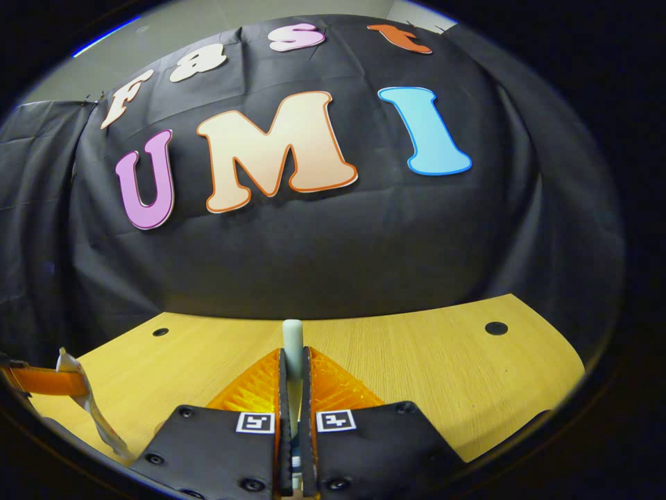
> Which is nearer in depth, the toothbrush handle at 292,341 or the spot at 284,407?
The spot at 284,407
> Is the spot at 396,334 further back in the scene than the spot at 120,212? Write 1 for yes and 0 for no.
0
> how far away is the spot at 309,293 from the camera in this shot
53.4 centimeters
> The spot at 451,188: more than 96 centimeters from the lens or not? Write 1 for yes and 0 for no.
0
